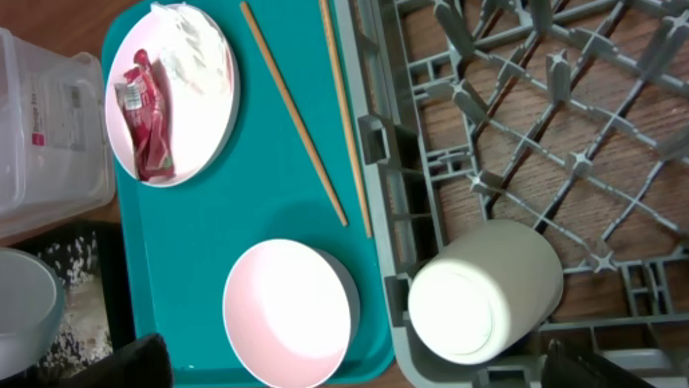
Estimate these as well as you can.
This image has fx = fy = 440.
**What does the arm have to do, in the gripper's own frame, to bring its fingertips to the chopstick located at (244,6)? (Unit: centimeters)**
11 centimeters left, then 7 centimeters up, then 39 centimeters forward.

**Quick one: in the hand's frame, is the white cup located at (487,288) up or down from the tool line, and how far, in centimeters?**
6 centimeters down.

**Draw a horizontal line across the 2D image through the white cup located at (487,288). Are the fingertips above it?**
No.

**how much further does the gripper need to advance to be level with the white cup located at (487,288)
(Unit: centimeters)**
10 centimeters.

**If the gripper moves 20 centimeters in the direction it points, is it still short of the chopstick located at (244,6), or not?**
Yes.

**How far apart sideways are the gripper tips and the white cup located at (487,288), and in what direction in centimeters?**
6 centimeters right.

